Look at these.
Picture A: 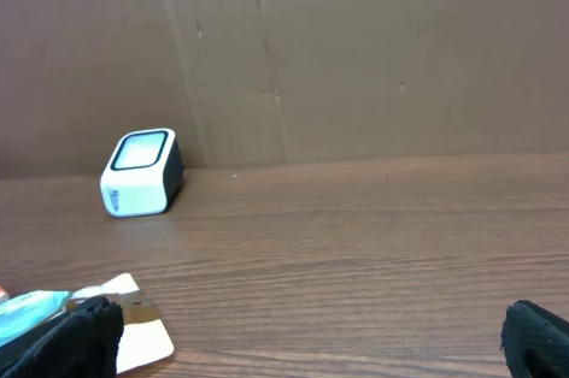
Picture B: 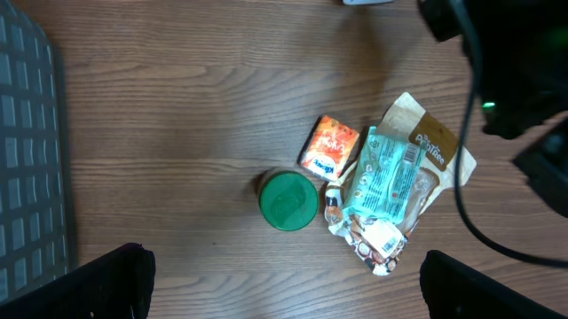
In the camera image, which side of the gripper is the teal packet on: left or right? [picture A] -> left
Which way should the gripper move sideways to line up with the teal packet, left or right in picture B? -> right
